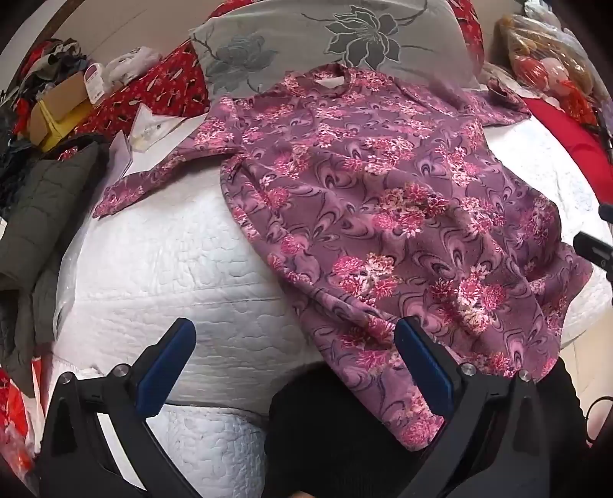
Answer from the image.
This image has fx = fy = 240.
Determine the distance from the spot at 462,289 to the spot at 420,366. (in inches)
4.0 in.
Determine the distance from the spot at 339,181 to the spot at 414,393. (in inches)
7.6 in.
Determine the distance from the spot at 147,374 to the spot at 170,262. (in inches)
7.1 in.
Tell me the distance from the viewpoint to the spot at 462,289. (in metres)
0.143 m.
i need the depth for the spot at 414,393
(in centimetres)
11.6 cm.
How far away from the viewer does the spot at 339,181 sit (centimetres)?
22.0 cm.
